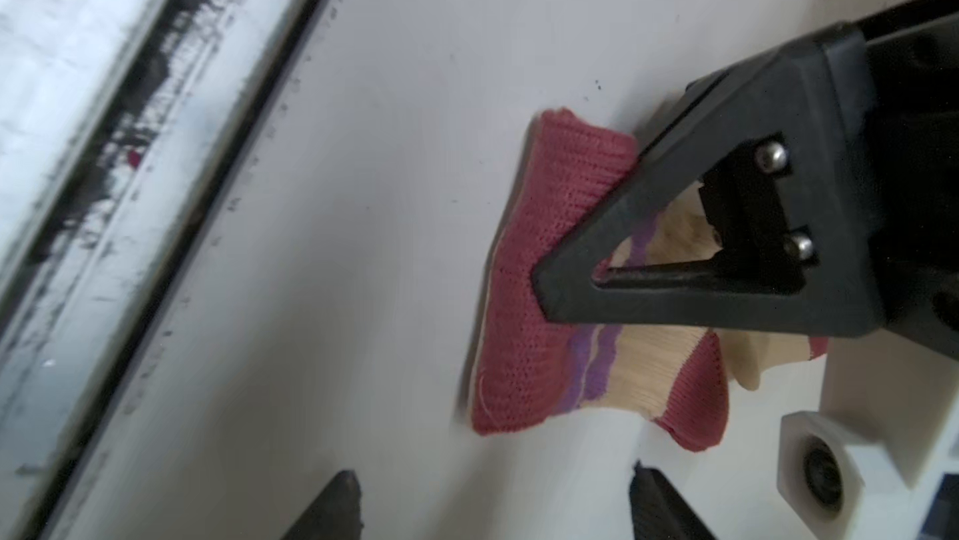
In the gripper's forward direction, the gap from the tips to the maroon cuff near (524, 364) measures 36 mm.
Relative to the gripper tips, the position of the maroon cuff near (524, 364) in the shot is higher.
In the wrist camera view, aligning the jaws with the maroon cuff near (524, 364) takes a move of 9 mm to the right and 3 mm up.
